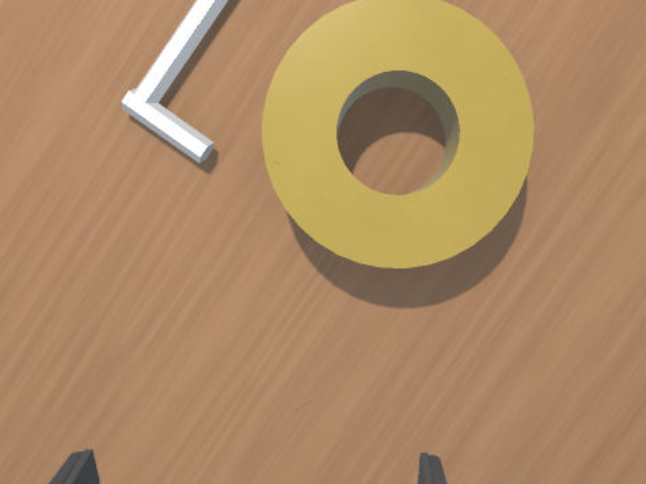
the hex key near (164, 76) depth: 15.1 cm.
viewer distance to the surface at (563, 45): 15.2 cm.
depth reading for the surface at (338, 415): 16.2 cm.
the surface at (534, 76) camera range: 15.3 cm.
